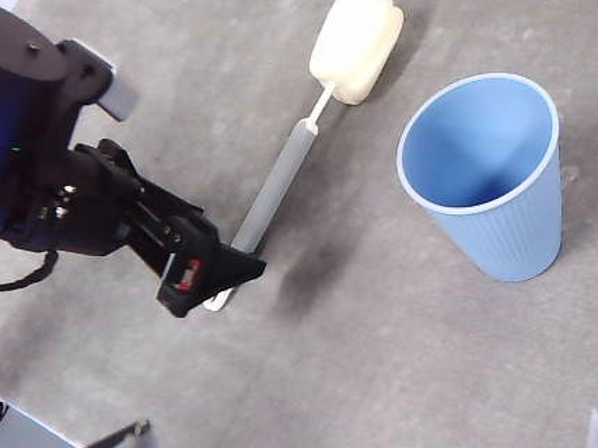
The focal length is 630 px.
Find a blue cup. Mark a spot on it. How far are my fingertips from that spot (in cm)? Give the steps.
Where the fingertips would meet: pixel (378, 437), depth ≈ 13.4 cm
Blue cup: pixel (478, 149), depth ≈ 36.9 cm
Ahead = object depth − fingertip depth = 36.9 − 13.4 = 23.5 cm
Right of the fingertips ≈ 5.8 cm
Down from the fingertips ≈ -12.3 cm
Total distance = √(ahead² + right² + down²) = √(23.5² + 5.8² + (-12.3)²) = 27.2 cm
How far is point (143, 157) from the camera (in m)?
0.584
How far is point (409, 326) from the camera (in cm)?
41.3
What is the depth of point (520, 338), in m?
0.381
